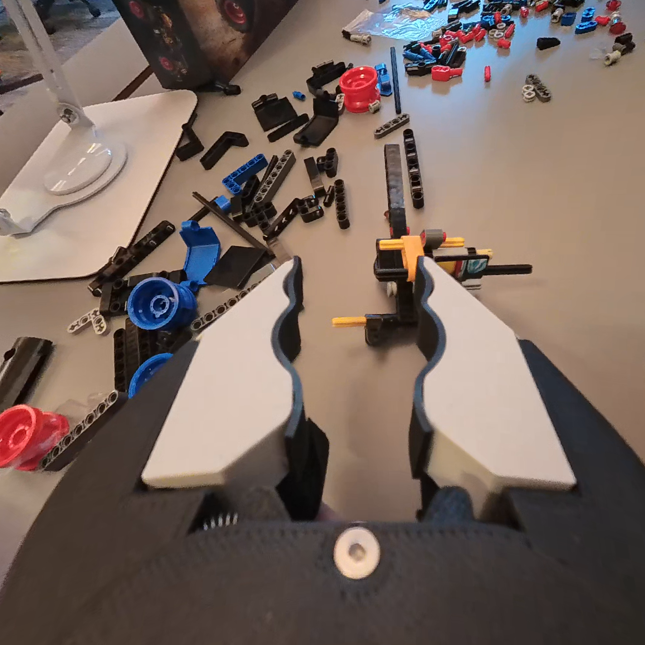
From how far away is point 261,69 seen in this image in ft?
1.180

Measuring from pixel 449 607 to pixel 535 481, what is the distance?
0.026m

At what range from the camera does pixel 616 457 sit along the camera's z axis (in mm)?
61

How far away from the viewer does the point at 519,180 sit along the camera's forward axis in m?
0.212

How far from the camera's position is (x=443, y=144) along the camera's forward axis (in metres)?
0.244

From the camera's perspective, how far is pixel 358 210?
0.239m

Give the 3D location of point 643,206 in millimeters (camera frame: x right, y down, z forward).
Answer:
(179, -65, 180)

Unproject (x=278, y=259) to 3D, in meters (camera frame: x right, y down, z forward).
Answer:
(-0.025, -0.041, 0.229)

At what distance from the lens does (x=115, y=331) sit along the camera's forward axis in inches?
9.42

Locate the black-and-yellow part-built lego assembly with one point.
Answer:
(410, 269)

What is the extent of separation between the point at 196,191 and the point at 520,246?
0.793 feet

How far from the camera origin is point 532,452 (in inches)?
2.51

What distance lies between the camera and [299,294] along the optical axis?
0.448ft

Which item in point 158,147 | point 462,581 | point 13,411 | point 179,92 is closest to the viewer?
point 462,581

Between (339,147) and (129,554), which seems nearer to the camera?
(129,554)

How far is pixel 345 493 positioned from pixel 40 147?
0.445 metres

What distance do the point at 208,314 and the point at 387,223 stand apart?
0.123m

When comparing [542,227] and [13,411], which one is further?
[13,411]
